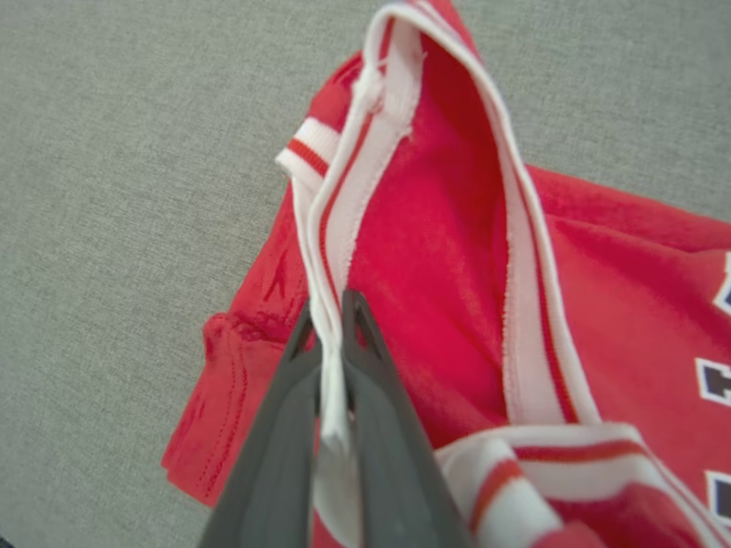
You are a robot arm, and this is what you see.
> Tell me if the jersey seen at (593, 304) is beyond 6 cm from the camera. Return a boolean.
true
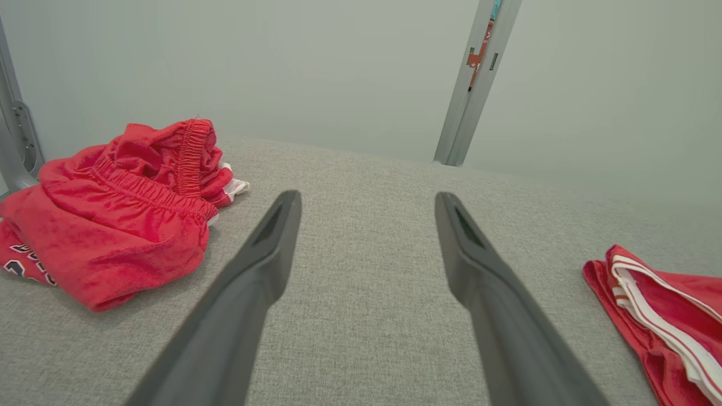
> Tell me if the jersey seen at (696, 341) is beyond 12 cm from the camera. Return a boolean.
true
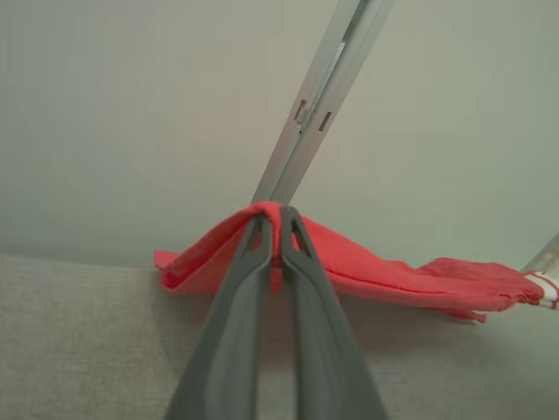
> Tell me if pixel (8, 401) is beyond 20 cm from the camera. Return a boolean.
false
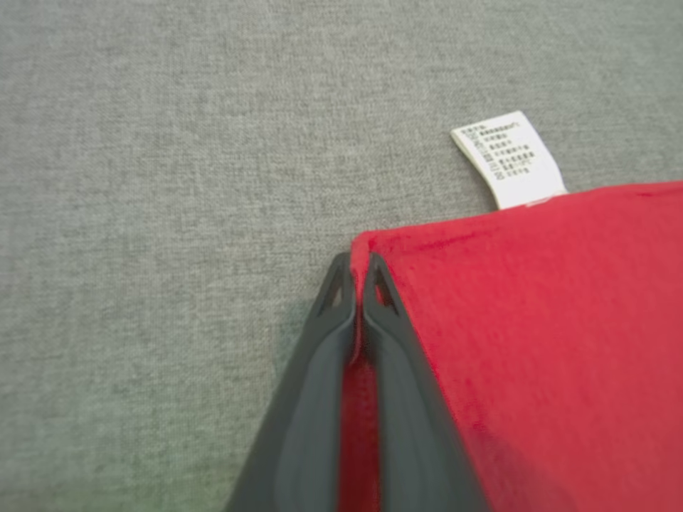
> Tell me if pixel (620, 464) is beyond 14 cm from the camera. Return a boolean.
false
